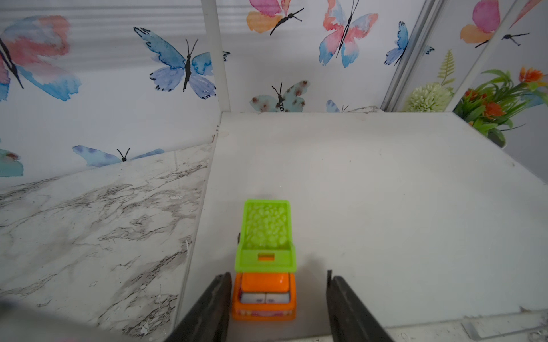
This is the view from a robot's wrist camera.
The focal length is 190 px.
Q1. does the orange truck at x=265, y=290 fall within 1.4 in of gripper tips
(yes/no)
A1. Yes.

